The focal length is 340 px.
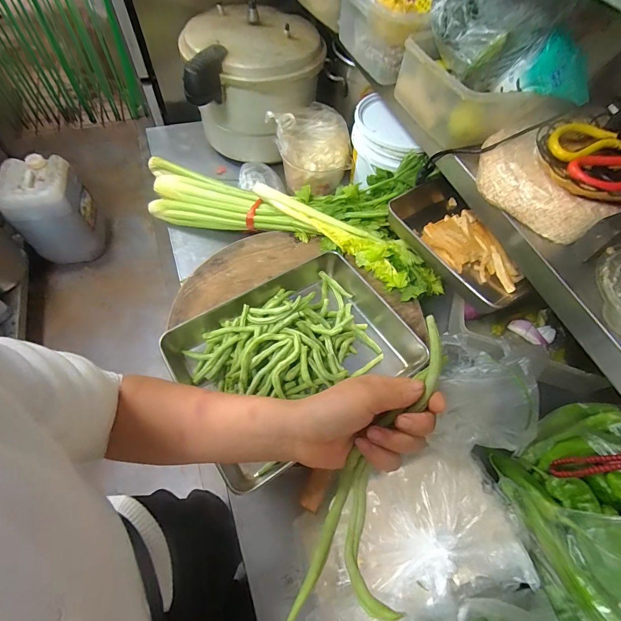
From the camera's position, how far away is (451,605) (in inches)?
16.79

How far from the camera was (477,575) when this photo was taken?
438mm

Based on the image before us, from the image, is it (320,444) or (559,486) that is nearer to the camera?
(320,444)

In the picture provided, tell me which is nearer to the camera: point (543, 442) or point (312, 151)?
point (543, 442)

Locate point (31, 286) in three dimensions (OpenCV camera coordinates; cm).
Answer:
(-115.5, -10.0, 142.8)

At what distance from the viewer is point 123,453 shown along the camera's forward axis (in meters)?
0.351

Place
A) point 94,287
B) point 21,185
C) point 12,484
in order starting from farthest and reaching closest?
point 94,287
point 21,185
point 12,484

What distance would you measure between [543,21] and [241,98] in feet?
1.812

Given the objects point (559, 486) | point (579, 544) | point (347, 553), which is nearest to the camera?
point (347, 553)

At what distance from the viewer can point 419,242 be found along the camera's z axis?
2.076 ft

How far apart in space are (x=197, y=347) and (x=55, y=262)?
1.358m

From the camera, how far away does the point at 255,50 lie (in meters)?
0.752

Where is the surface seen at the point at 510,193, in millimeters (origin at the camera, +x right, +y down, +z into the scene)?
(281, -165, 484)

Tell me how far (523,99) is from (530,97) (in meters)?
0.011

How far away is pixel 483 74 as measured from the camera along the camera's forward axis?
1.690ft

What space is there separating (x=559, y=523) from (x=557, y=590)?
0.111 metres

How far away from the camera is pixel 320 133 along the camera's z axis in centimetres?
78.8

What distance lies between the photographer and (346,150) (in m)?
0.826

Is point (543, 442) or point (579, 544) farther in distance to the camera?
point (543, 442)

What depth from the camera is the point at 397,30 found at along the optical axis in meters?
0.574

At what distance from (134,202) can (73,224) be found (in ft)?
1.224

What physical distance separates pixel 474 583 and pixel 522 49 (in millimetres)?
723

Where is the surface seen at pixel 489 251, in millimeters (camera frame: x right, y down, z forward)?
(318, -106, 613)
